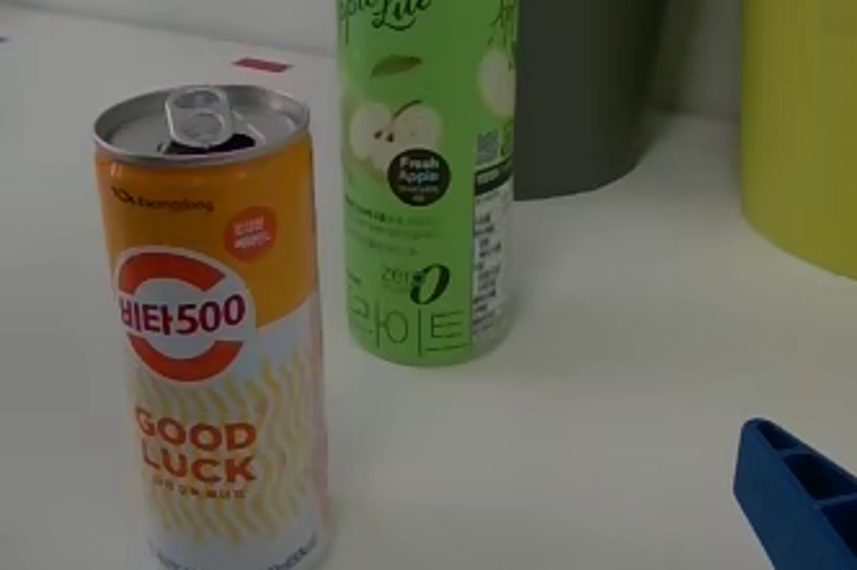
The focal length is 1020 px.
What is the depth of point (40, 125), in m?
0.637
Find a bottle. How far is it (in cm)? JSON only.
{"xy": [427, 114], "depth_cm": 33.6}
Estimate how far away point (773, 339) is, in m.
0.389
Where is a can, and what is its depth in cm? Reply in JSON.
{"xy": [215, 346], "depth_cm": 23.8}
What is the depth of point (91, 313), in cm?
42.2
